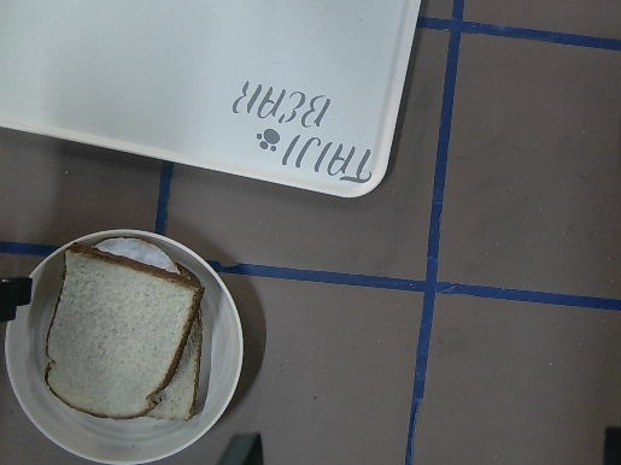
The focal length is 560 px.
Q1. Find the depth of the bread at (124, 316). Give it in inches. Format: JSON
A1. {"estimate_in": 17.9}

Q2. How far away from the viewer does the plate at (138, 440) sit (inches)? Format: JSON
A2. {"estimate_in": 19.4}

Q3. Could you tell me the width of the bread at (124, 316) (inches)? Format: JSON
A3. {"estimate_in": 4.2}

